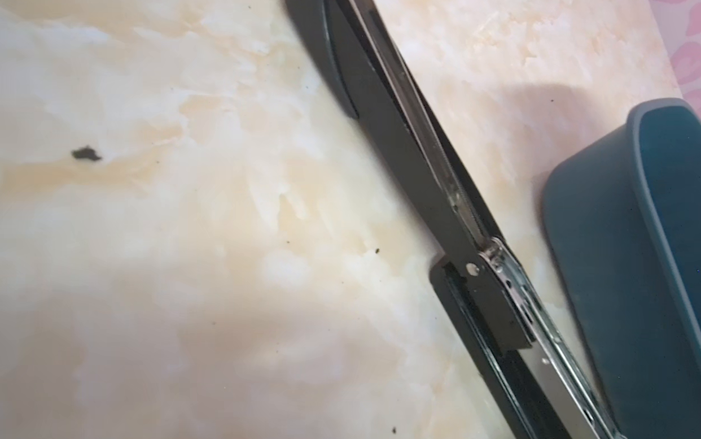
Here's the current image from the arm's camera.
How far from the camera would you say the surface at column 47, row 383 is in inches? A rough figure will do. Digits only.
4
How far from the camera would you say the surface at column 602, row 222 is in inches? A rough figure will do. Digits only.
8
How far from the camera would you say the surface at column 601, row 248 is in inches? A rough figure will do. Digits only.
8
How far from the camera would you say the surface at column 289, row 235 is in inches? A rough figure will do. Digits only.
6
How far from the camera would you say the surface at column 460, row 11 is in inches? A rough figure will do. Digits only.
10
